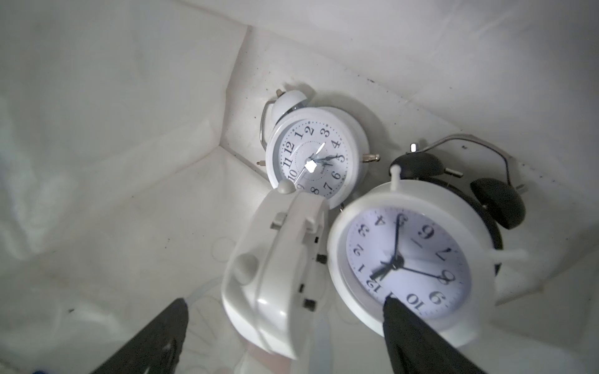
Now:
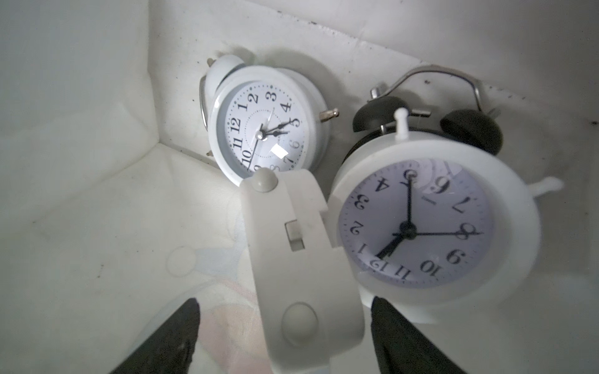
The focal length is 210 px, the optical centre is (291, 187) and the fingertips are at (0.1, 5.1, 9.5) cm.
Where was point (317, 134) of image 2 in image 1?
[358, 172]
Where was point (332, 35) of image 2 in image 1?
[385, 93]
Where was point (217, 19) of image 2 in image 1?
[291, 61]
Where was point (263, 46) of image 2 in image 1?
[324, 87]
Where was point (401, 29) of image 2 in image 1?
[447, 103]
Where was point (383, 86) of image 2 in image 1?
[423, 143]
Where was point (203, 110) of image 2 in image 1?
[262, 127]
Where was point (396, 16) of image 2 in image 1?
[445, 93]
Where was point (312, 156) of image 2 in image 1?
[350, 189]
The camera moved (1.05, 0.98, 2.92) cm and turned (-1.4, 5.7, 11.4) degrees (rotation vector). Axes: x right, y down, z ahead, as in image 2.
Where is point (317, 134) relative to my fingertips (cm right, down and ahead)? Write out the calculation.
In image 1: (358, 172)
Lens distortion: small, but non-square pixels can throw off triangulation
Estimated depth ≈ 13.0 cm
Right of the camera ≈ 1.6 cm
Down from the camera ≈ -3.1 cm
From the fingertips = (right, down, depth) − fingertips = (1.6, -3.1, 13.0) − (0.1, 5.1, 9.5) = (1.5, -8.2, 3.5) cm
Between the fingers? no
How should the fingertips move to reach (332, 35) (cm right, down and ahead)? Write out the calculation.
In image 1: (385, 93)
Lens distortion: small
Corrected for the turn = (385, 93) rotated by (1.4, -5.7, -11.4) degrees = (342, 76)
Parallax in y = 76 − 35 = 41 px
Pixels from centre = 76 − 187 = -111 px
Depth = (focal length × move down − pixels from centre × move ahead) ÷ parallax = (210 × 0.98 − (-111) × 2.92) ÷ 41 = (205.8 − (-324.12)) ÷ 41 = 529.92 ÷ 41 = 12.9 cm
Right of the camera ≈ 2.5 cm
Down from the camera ≈ -8.7 cm
From the fingertips = (right, down, depth) − fingertips = (2.5, -8.7, 12.9) − (0.1, 5.1, 9.5) = (2.4, -13.8, 3.4) cm
Between the fingers? no
